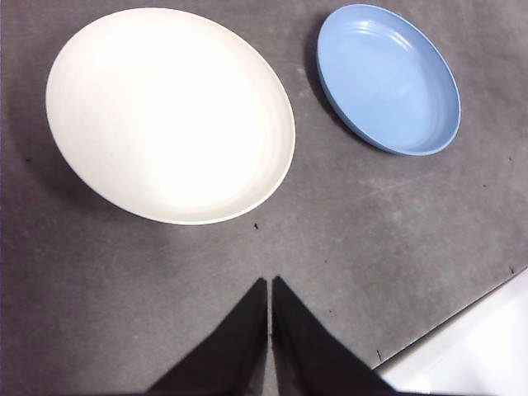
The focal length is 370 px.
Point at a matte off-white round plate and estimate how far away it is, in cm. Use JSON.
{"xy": [171, 115], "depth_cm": 33.2}
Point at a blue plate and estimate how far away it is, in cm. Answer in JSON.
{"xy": [389, 84], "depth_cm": 46.2}
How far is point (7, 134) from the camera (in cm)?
28.0
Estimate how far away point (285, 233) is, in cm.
34.2
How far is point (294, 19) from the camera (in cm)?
43.9
